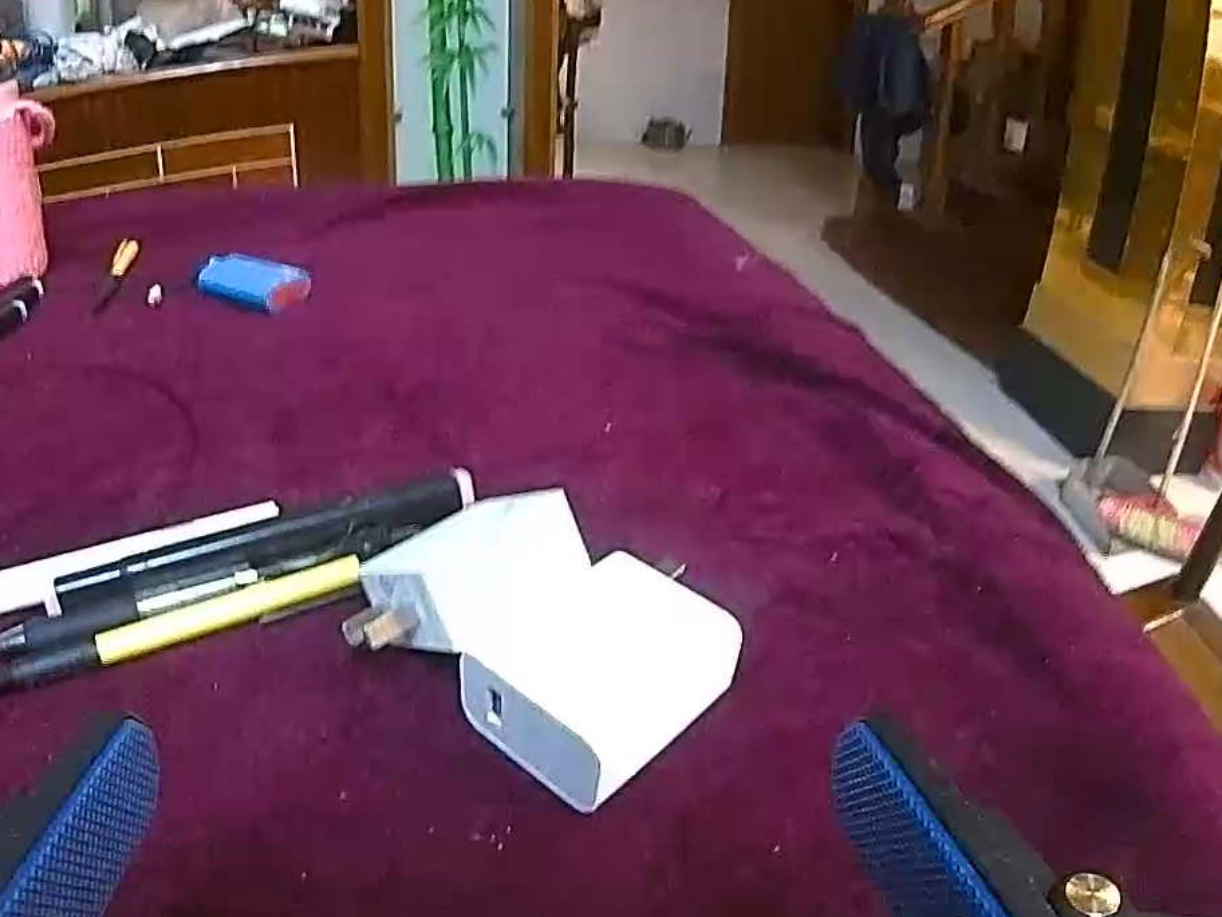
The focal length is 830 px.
Prompt: Any idea how wide the white charger block @ (584,680) is? No need to be exact. Tell me briefly.
Response: That'd be about 61 mm.

Prompt: Estimate the camera's range to the white charger block @ (584,680). No need to be exact. Tell me briefly.
Response: Roughly 184 mm from the viewpoint.

